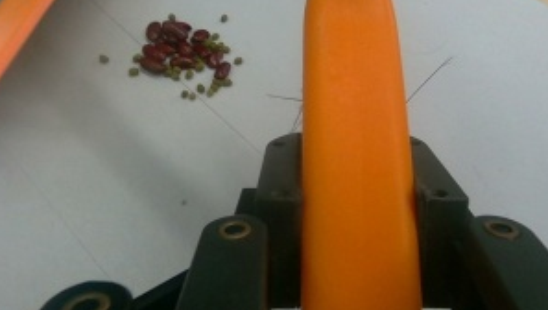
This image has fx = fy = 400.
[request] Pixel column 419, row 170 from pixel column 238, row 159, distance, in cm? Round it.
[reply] 14 cm
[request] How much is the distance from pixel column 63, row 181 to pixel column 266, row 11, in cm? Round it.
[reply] 17 cm
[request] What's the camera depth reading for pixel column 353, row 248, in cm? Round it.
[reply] 8 cm
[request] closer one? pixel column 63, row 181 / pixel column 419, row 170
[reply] pixel column 419, row 170
